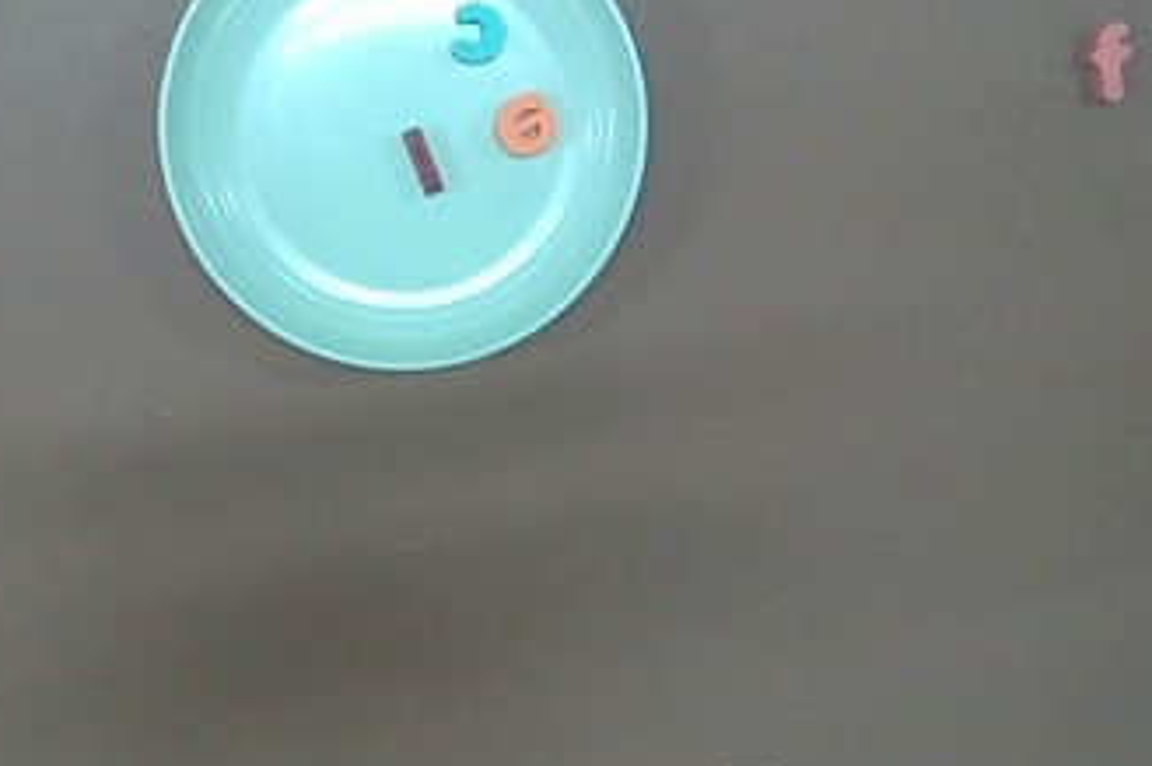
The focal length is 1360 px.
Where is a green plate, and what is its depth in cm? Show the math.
Pixel: (351, 197)
Opposite edges: (162, 124), (646, 124)
Size in pixels = 646 - 162 = 484 px
Physical size ≈ 19.6 cm
Distance from the camera = focal length · physical size / size in pixels = 1360 · 19.6 / 484 = 55.1 cm
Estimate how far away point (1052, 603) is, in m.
0.618
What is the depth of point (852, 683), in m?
0.619
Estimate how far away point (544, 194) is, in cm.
57.4
